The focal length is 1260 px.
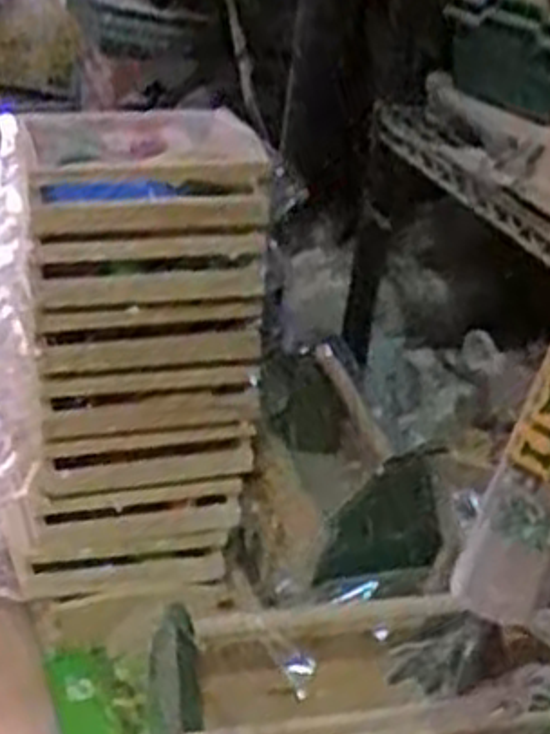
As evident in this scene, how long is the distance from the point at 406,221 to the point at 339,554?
2.556 ft

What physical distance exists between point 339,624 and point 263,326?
31.8 cm

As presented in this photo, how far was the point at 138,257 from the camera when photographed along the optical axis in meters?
1.23

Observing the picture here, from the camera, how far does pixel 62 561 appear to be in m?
1.40

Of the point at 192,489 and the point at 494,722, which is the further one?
the point at 192,489

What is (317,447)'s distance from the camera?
1.38 m

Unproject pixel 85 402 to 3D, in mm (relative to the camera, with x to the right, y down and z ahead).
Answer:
(-196, 36, 1301)

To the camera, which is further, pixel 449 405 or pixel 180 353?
pixel 449 405

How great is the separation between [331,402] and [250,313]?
14.6 cm

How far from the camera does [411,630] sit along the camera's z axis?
3.920 feet

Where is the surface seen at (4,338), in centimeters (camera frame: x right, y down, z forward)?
(-27.3, -2.9, 126.8)

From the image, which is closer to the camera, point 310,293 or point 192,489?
point 192,489

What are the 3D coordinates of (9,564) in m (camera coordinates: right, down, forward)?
(-0.297, 0.221, 1.387)

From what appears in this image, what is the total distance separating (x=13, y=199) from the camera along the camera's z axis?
48.78 inches

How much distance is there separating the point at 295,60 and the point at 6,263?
0.48m

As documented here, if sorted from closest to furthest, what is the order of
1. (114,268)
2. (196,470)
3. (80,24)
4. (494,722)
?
(494,722)
(114,268)
(196,470)
(80,24)

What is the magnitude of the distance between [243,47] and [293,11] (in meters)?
0.11

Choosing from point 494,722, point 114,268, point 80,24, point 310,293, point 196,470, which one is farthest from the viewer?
point 80,24

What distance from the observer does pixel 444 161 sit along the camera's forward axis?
1.25 m

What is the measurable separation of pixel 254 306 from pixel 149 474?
22.5 centimetres

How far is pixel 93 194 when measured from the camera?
1198 mm

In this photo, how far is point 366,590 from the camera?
3.911 ft

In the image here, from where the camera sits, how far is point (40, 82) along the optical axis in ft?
7.48
